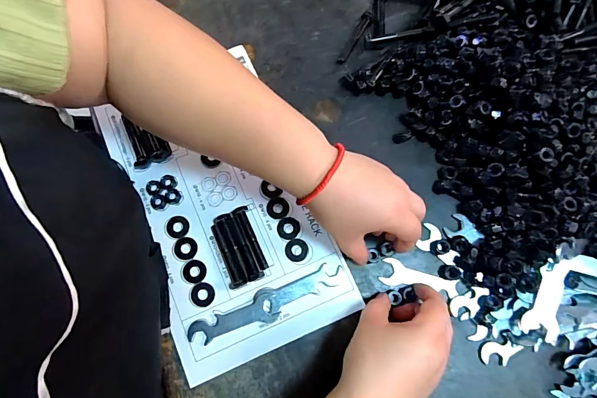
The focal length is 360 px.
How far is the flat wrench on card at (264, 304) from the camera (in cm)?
36.2
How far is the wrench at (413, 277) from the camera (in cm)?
37.2
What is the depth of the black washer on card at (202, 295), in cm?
36.5
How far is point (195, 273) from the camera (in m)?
0.369
